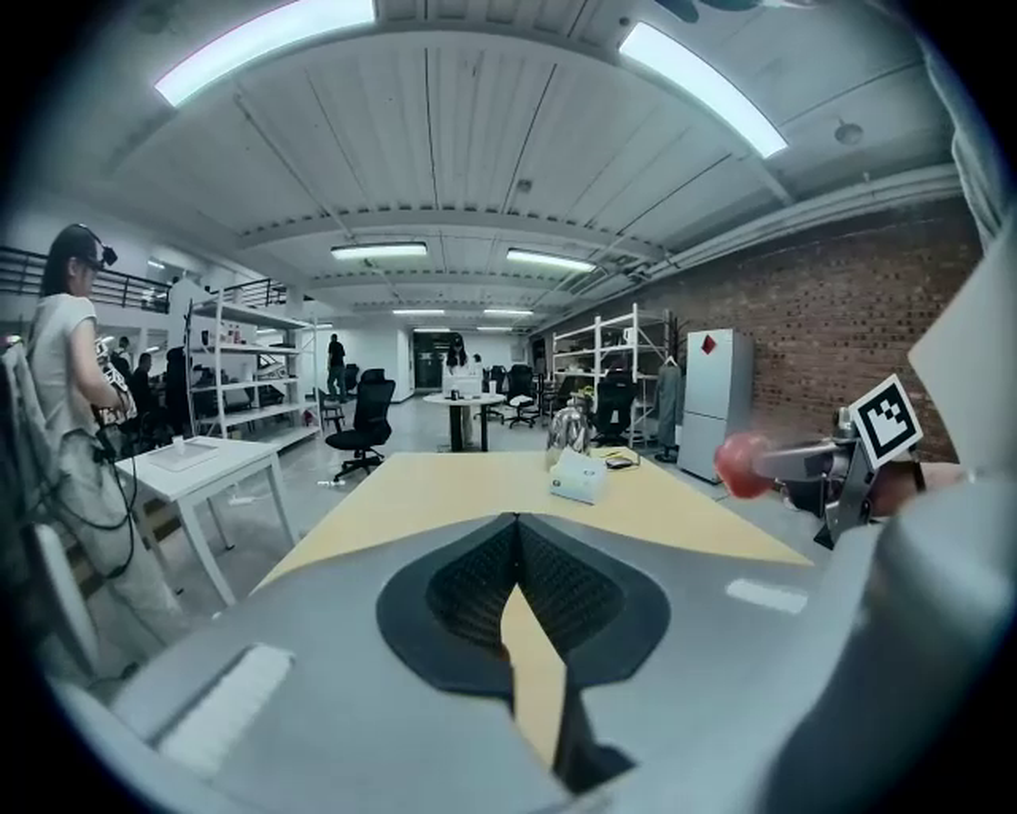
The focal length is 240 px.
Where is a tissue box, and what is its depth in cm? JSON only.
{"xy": [577, 476], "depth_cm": 57.7}
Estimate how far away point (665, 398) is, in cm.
252.2
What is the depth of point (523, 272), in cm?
392.6
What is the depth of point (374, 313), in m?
4.532
